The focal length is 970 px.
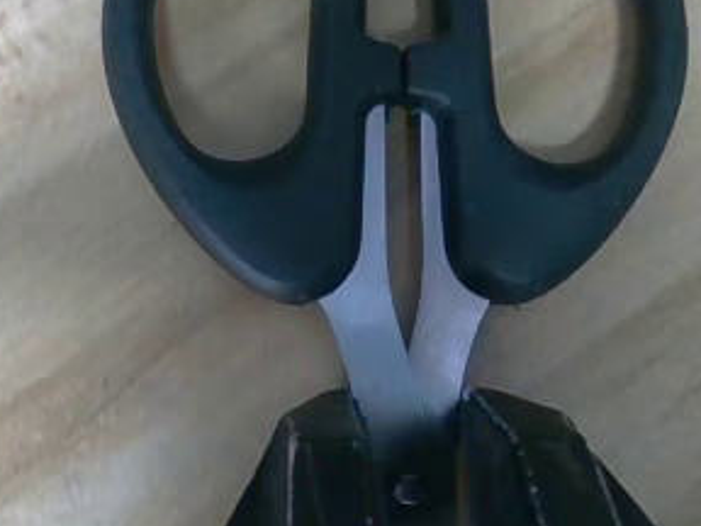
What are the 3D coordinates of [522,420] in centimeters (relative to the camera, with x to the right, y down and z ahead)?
(1.6, 1.5, 8.9)

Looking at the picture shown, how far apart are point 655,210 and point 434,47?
32 mm

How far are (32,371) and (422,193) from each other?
0.048 metres

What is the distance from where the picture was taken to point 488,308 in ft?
0.362

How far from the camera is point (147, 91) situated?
109 millimetres

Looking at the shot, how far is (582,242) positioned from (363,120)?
0.028 m

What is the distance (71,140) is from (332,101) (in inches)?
1.21

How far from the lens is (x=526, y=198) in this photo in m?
0.107

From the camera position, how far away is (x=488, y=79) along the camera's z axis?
0.362 feet

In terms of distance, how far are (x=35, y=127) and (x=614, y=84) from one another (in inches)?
2.69

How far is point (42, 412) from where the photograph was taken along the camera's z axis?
0.350ft

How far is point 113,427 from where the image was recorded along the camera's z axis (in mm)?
107

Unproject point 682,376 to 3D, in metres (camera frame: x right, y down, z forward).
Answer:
(0.038, 0.013, 0.111)

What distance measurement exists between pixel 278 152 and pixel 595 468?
0.050m

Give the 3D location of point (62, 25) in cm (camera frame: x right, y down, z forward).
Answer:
(-3.4, -2.8, 11.5)

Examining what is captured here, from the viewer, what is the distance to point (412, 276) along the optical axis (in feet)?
0.355

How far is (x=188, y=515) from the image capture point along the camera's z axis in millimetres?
106

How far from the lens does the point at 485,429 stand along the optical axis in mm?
90
